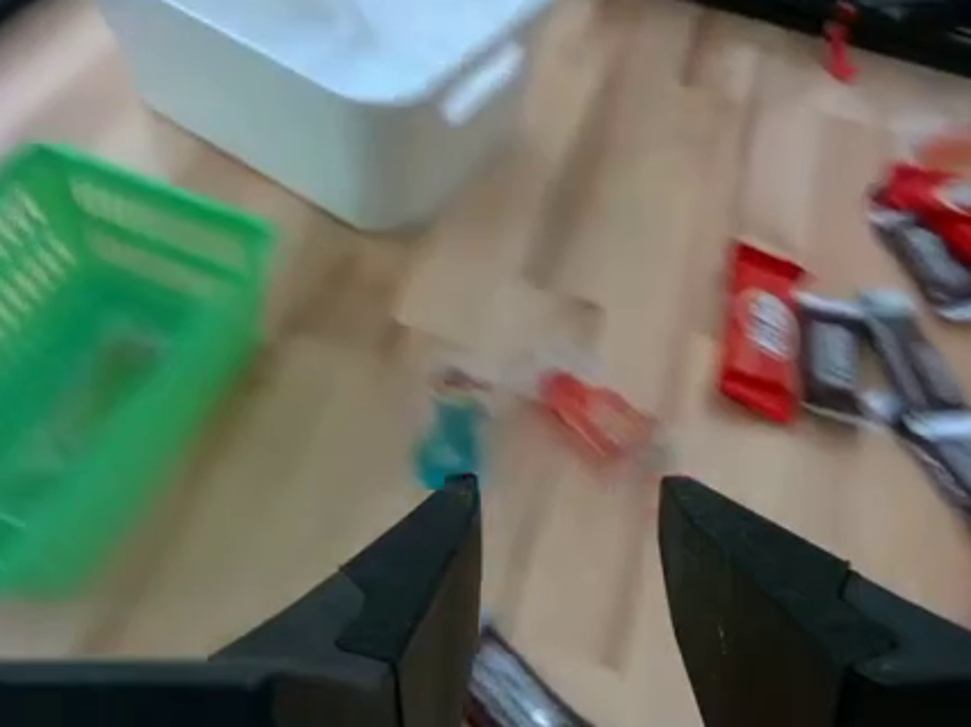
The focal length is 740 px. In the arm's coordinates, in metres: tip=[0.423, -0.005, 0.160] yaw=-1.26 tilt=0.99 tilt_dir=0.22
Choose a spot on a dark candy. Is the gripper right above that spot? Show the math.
Dark candy: pixel (534, 725)
Spot straight below the gripper: (476, 723)
Offset right in the picture ≈ 0.019 m
Offset up in the picture ≈ -0.001 m
Picture right, in the arm's axes = (cos(yaw), sin(yaw)) = (cos(-1.26), sin(-1.26)) = (0.306, -0.952)
Picture up, in the arm's axes = (-sin(yaw), cos(yaw)) = (0.952, 0.306)
Move = offset right × picture right + offset up × picture up = 0.019 × (0.306, -0.952) + (-0.001) × (0.952, 0.306) = (0.005, -0.018) m
Goal = tip + move = (0.423, -0.005) + (0.005, -0.018) = (0.428, -0.023) m
Distance to move = √(0.005² + (-0.018)²) = 0.019 m
Lined up (within 0.02 m)? 0.019 < 0.02, so yes
